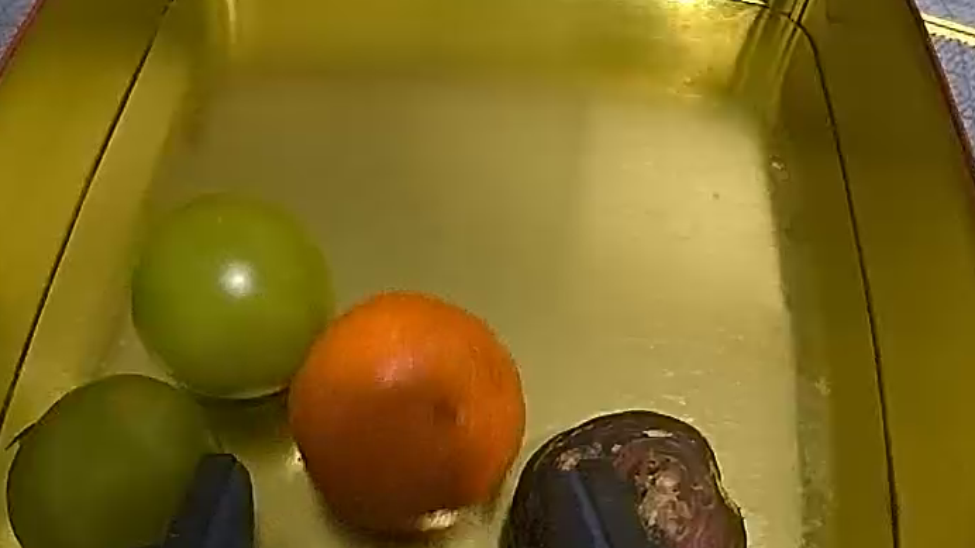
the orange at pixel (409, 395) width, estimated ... 1.4 inches
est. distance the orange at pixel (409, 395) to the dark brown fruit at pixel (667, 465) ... 1.6 inches
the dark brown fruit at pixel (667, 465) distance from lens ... 5.0 inches
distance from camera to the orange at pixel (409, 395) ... 5.1 inches
